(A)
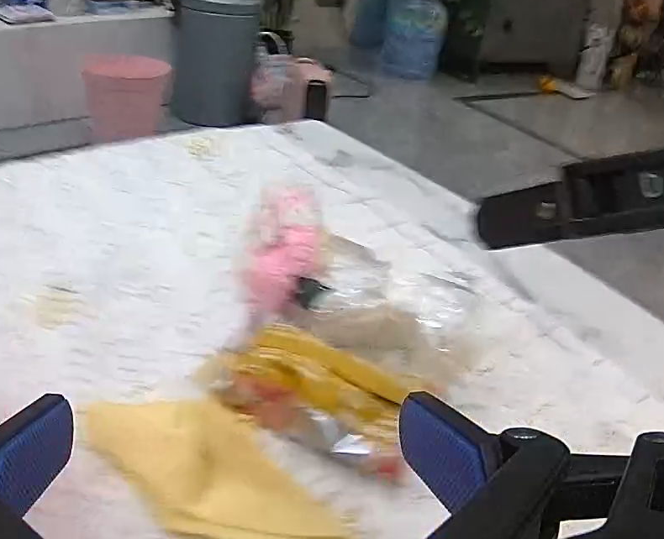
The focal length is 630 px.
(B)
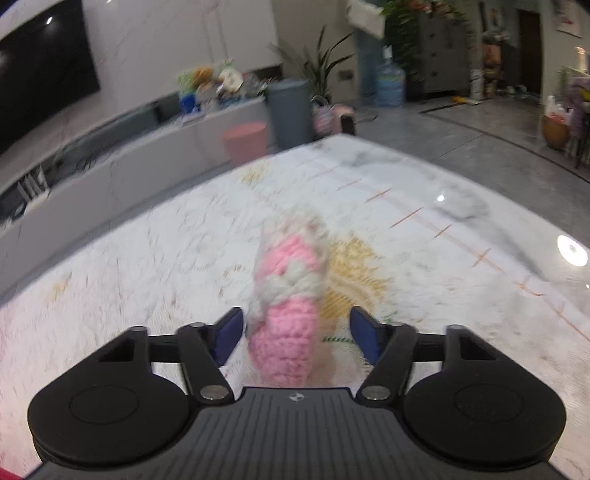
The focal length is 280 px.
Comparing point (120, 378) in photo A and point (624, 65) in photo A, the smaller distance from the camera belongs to point (120, 378) in photo A.
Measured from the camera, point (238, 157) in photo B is 1.19 m away.
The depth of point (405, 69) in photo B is 1.93 m.
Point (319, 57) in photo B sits 1.48 m from the camera.
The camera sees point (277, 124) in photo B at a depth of 1.40 m.
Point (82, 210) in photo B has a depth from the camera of 1.11 m.
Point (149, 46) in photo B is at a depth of 1.06 m.
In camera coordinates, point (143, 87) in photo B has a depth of 1.19 m.
